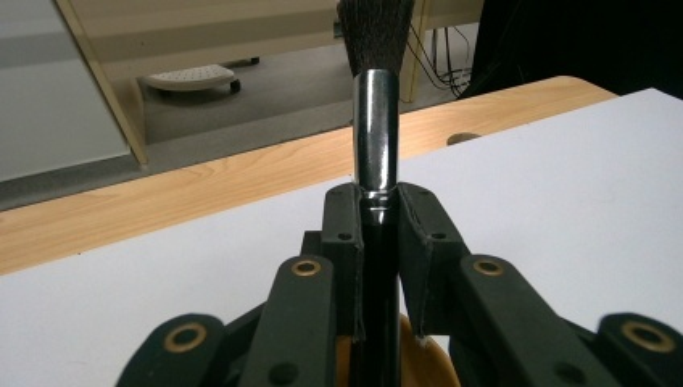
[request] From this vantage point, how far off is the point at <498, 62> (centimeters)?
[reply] about 126.0 cm
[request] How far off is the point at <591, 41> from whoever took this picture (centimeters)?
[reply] about 106.4 cm
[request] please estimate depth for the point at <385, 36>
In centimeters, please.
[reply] about 9.1 cm
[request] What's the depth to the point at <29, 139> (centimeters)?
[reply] about 106.6 cm
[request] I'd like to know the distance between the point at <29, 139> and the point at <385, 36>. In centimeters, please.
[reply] about 138.2 cm
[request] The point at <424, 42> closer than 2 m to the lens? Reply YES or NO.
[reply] YES
